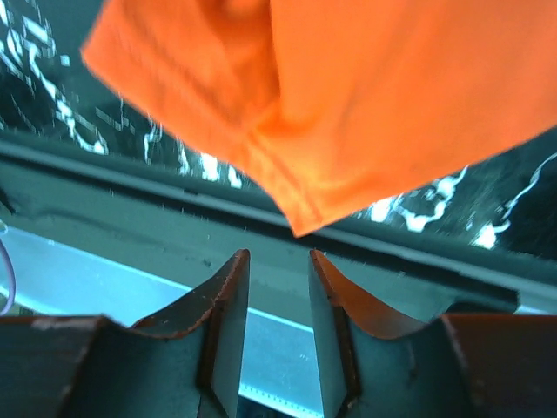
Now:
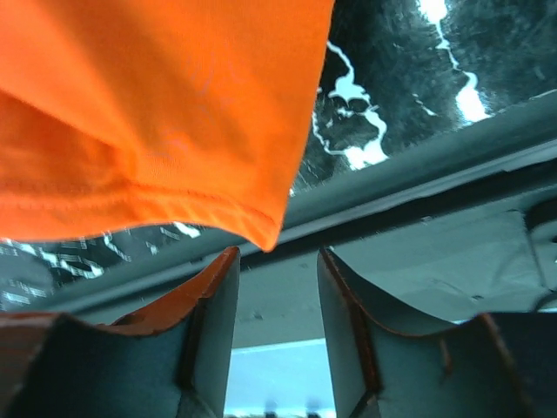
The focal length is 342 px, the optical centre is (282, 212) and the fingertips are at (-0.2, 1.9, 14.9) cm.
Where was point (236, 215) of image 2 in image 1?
[294, 197]
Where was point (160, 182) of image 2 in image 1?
[269, 143]
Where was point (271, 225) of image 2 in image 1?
[316, 222]
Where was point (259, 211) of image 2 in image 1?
[317, 209]
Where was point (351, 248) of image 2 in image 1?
[339, 263]
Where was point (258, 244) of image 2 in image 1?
[292, 224]
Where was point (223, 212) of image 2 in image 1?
[286, 189]
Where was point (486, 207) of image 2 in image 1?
[433, 287]
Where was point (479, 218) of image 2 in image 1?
[423, 290]
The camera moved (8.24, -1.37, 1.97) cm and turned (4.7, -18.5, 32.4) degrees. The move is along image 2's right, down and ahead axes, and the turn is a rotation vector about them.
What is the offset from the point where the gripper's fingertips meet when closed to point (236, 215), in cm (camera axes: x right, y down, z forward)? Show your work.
In image 1: (294, 197)
Lens distortion: small
Corrected for the turn = (294, 197) rotated by (-4.7, 18.5, -32.4) degrees = (401, 187)
Shift in x = 401 - 236 = 165 px
Pixels from centre = 401 - 282 = 119 px
Depth = (focal length * move right - pixels from centre * move ahead) / shift = (342 * 8.24 - 119 * 1.97) / 165 = (2818.08 - 234.43) / 165 = 2583.65 / 165 = 15.7 cm
Right of the camera = (x - centre x) * depth / focal length = (236 - 282) * 15.7 / 342 = -2.1 cm
Down from the camera = (y - centre y) * depth / focal length = (215 - 212) * 15.7 / 342 = 0.1 cm
From the fingertips = (right, down, depth) - fingertips = (-2.1, 0.1, 15.7) - (-0.2, 1.9, 14.9) = (-1.9, -1.8, 0.8) cm
Between the fingers? no
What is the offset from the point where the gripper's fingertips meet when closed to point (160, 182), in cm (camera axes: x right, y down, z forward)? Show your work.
In image 1: (269, 143)
Lens distortion: small
Corrected for the turn = (269, 143) rotated by (-4.7, 18.5, -32.4) degrees = (347, 156)
Shift in x = 347 - 160 = 187 px
Pixels from centre = 347 - 282 = 65 px
Depth = (focal length * move right - pixels from centre * move ahead) / shift = (342 * 8.24 - 65 * 1.97) / 187 = (2818.08 - 128.05) / 187 = 2690.03 / 187 = 14.4 cm
Right of the camera = (x - centre x) * depth / focal length = (160 - 282) * 14.4 / 342 = -5.1 cm
Down from the camera = (y - centre y) * depth / focal length = (182 - 212) * 14.4 / 342 = -1.3 cm
From the fingertips = (right, down, depth) - fingertips = (-5.1, -1.3, 14.4) - (-0.2, 1.9, 14.9) = (-4.9, -3.2, -0.5) cm
Between the fingers? no
